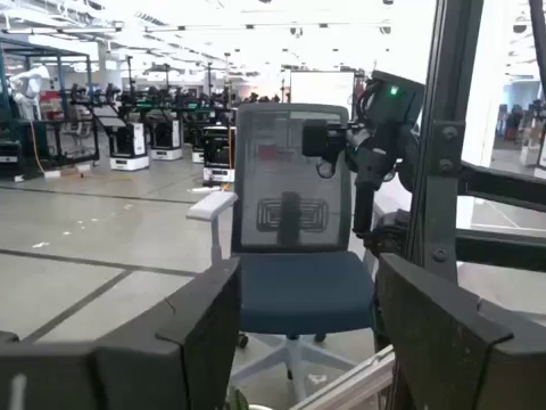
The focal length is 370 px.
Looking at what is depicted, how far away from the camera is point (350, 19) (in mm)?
4904

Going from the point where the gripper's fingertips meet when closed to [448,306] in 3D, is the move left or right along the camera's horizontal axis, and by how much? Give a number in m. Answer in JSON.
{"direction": "right", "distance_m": 0.023}

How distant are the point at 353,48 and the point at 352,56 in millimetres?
102

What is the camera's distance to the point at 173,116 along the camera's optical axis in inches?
209.99

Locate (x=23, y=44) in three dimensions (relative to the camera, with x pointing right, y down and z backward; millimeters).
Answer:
(-3221, -2064, -4783)

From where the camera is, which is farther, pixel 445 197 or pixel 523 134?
pixel 523 134

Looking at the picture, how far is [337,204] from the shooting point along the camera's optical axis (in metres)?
1.225

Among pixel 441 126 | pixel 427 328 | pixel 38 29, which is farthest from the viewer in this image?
pixel 38 29

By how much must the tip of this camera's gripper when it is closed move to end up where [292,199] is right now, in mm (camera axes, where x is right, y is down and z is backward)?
(54, -37, -1110)

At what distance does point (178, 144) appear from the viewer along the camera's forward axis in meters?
5.484

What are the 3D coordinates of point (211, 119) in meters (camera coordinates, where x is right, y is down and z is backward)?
(-0.879, -1.223, -5.279)

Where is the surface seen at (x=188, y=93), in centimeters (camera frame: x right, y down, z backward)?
(-122.9, -161.3, -538.7)

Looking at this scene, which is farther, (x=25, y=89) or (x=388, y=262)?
(x=25, y=89)

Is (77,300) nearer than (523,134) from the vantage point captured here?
Yes

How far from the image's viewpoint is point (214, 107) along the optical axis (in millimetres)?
5154

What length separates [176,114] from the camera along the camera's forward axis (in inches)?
211.03

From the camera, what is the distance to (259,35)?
514.7 cm

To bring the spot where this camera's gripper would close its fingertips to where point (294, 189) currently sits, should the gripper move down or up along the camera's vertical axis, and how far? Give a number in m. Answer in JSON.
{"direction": "up", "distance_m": 0.070}

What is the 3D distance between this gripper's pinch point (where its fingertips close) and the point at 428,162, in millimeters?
162

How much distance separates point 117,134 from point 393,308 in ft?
18.907

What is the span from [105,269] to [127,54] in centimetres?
388.6

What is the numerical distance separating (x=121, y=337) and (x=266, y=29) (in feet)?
18.345

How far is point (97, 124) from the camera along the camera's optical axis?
17.824 ft

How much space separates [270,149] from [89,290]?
5.677 ft

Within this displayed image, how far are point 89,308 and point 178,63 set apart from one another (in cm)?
424.9

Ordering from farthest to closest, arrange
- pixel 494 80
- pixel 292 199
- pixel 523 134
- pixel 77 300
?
pixel 523 134
pixel 494 80
pixel 77 300
pixel 292 199

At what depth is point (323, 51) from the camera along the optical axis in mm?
5117
